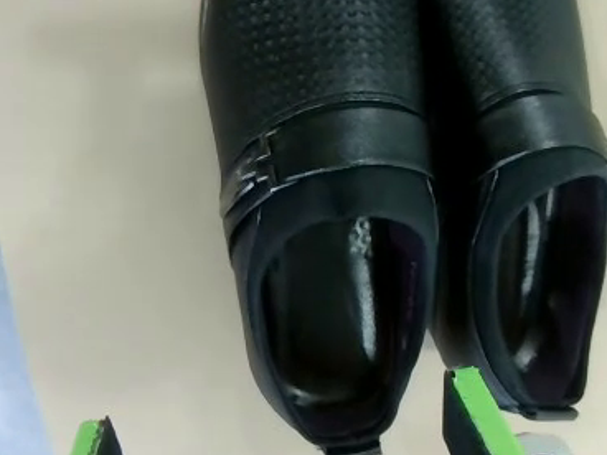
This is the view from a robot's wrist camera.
How far into the scene is the surface at 218,286, counting from the camera? Measure in inches. Leave out the unit. 11.7
How far into the scene is the surface at 528,136, counting from the camera? Measure in inches. Leave out the unit. 8.2
How far into the scene is the surface at 340,211, counting from the camera? Measure in inches. Leave out the unit. 7.6
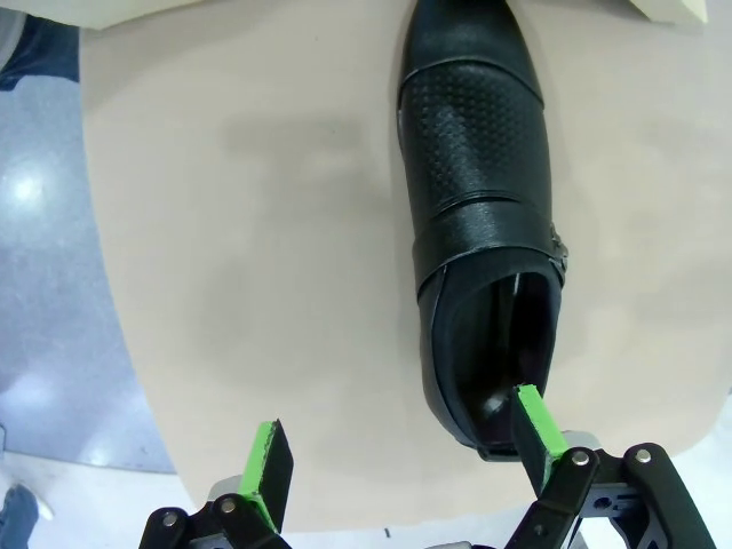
How far into the scene is the surface at 105,415, counting from the camera? Measure in inches. Leave out the unit. 52.1
How far into the scene is the surface at 312,100, counting from the camera? Measure in inches. Leave out the unit. 8.7
How far into the scene is the surface at 651,57, counting from the camera? Measure in inches. Leave out the unit. 8.4
